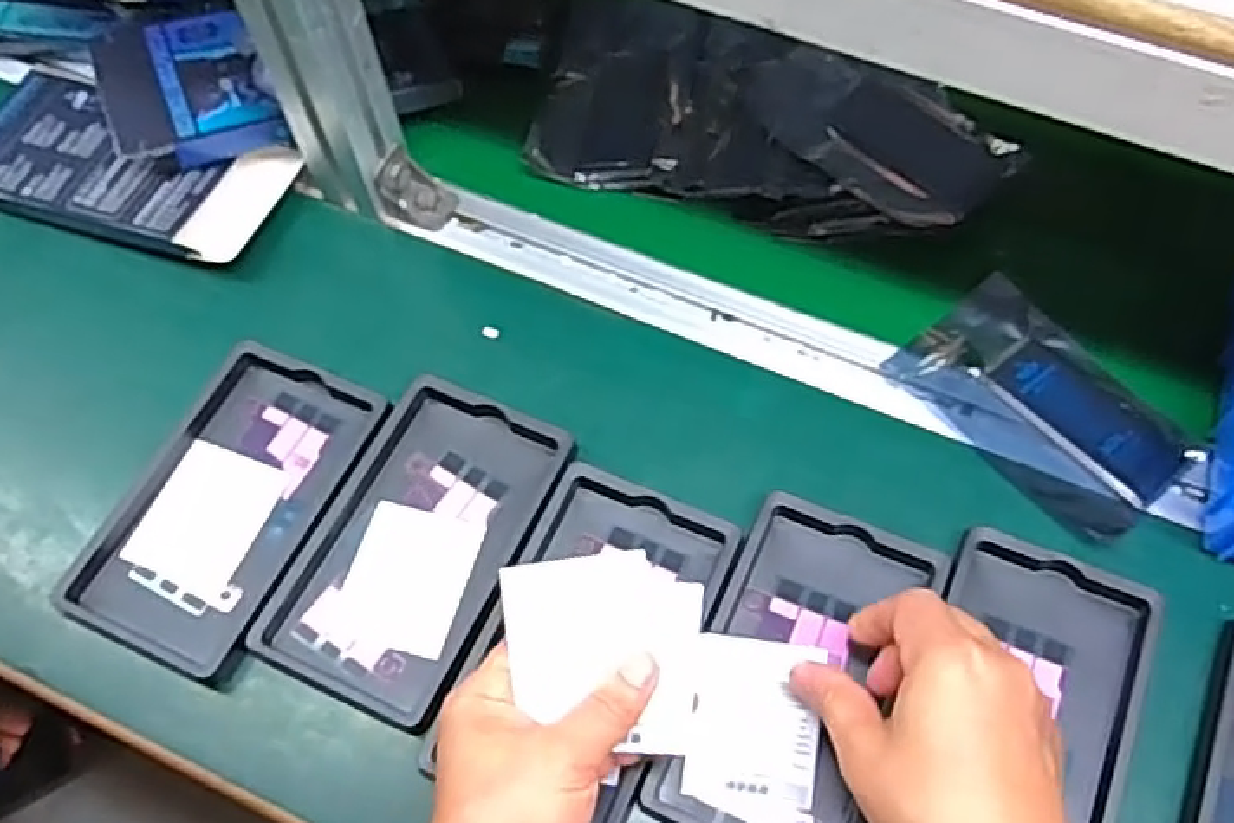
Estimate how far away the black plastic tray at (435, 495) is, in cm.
47.5
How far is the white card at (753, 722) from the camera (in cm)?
43.2
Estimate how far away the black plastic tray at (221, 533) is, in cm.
48.3
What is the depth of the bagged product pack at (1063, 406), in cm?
51.5
